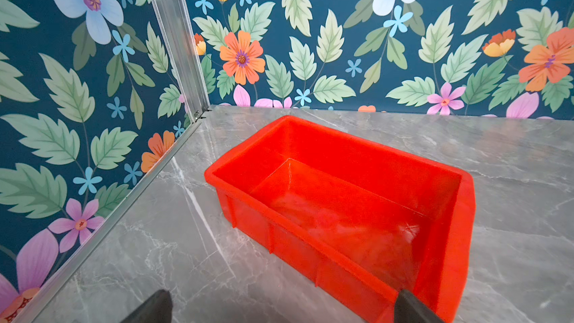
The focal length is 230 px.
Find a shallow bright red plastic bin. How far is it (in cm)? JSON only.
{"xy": [362, 212], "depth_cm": 23.5}
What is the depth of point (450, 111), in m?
0.420
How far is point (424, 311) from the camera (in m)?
0.078
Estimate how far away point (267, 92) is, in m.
0.464
